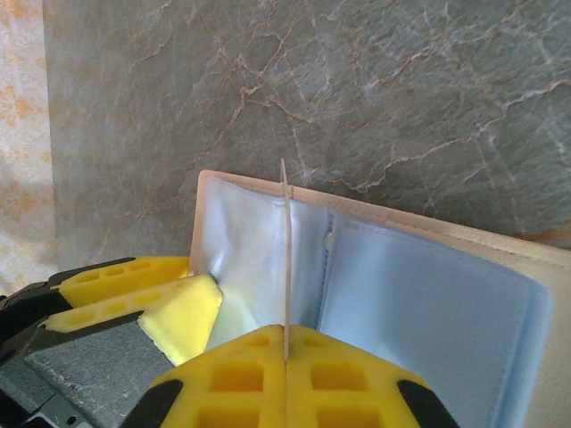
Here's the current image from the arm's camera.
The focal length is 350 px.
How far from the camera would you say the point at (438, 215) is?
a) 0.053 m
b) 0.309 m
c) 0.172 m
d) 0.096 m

d

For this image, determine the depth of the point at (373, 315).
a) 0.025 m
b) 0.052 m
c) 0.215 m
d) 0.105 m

d

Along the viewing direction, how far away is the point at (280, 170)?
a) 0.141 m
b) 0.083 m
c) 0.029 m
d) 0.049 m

a

